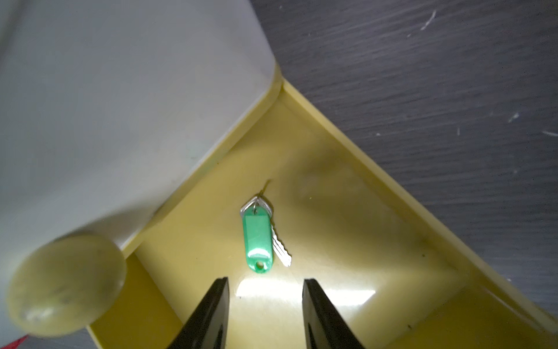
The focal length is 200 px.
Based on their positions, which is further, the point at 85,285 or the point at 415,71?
the point at 415,71

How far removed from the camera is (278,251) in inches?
5.92

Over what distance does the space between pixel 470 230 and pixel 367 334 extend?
89mm

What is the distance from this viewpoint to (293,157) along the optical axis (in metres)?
0.148

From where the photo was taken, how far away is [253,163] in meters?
0.157

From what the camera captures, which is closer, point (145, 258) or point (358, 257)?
point (358, 257)

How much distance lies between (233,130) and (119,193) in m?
0.045

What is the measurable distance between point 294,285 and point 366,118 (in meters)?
0.123

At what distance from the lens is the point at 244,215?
153 mm

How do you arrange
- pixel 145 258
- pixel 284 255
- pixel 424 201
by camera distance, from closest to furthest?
pixel 424 201, pixel 284 255, pixel 145 258

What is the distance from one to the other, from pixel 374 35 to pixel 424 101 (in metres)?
0.053

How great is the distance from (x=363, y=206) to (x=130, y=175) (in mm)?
130

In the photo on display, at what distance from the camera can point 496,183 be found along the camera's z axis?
11.7 cm

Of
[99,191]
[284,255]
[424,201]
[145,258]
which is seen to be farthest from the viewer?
[145,258]

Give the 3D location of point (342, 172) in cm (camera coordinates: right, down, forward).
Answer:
(4.4, -0.1, 13.9)

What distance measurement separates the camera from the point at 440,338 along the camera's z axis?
115 millimetres

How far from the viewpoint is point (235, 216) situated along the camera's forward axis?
0.161 m

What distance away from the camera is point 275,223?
5.97 inches

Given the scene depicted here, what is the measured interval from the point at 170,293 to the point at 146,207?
14.3 cm

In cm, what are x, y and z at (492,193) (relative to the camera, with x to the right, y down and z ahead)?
(12.2, 1.0, 11.8)

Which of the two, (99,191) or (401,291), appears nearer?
(99,191)

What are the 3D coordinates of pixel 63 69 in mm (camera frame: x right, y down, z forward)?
(-40, -18, 35)

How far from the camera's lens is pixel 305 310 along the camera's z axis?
9.7 centimetres
